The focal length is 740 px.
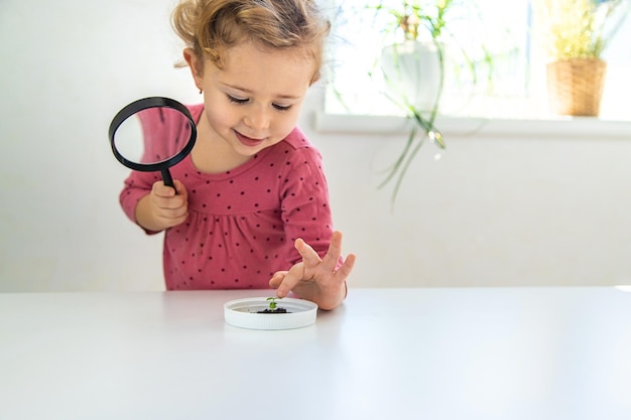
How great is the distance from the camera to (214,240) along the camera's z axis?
1.33 metres

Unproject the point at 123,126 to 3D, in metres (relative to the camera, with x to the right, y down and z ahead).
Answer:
(-0.27, -0.12, 1.03)

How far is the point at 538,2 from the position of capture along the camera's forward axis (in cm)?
199

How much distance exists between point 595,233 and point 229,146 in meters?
1.10

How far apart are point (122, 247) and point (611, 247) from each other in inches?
49.5

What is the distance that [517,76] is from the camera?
2082 millimetres

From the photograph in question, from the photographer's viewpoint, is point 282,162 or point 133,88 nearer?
point 282,162

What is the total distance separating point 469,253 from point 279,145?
30.9 inches

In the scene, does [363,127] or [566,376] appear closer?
[566,376]

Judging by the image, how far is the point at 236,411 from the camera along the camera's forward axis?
0.57 meters

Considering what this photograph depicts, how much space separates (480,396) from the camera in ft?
2.04

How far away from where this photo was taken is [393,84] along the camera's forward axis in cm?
182

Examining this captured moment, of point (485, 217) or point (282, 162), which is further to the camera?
point (485, 217)

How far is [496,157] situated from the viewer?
1.89m

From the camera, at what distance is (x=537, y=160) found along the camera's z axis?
1.92 meters

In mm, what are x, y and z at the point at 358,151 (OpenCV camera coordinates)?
(104, -142, 1802)

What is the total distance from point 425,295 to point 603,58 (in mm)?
1208

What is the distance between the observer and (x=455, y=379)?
2.20 feet

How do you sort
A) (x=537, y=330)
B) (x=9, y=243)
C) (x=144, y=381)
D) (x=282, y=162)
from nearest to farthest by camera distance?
(x=144, y=381), (x=537, y=330), (x=282, y=162), (x=9, y=243)

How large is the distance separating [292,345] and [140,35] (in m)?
1.08

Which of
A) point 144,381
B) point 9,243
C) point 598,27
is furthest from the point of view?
point 598,27

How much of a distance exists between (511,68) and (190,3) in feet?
3.78

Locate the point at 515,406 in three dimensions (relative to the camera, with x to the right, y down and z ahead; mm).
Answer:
(160, 157, 595)
